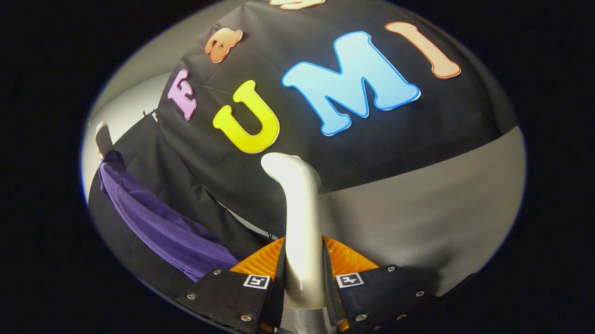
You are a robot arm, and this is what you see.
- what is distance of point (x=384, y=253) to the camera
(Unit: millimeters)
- 134 millimeters
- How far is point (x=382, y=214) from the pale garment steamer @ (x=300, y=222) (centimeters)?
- 12.0 centimeters
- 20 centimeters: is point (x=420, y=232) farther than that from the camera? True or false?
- false
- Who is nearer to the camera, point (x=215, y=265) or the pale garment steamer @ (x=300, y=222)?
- the pale garment steamer @ (x=300, y=222)
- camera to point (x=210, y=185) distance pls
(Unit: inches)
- 33.3 inches
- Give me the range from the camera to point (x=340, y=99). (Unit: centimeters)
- 39.5 centimeters
